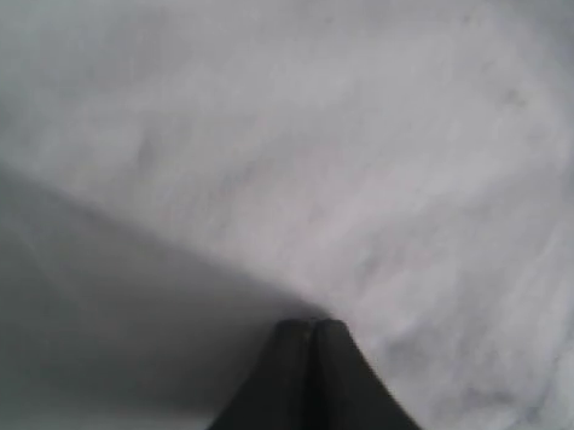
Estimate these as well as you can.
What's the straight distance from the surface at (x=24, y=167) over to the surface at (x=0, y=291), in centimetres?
2.3
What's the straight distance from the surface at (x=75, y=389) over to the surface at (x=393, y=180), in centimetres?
7.3
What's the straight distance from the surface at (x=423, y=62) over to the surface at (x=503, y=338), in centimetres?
6.1
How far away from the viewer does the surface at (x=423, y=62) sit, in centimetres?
11.7
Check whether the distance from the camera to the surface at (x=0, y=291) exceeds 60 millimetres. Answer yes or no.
yes
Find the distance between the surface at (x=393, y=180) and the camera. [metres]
0.119
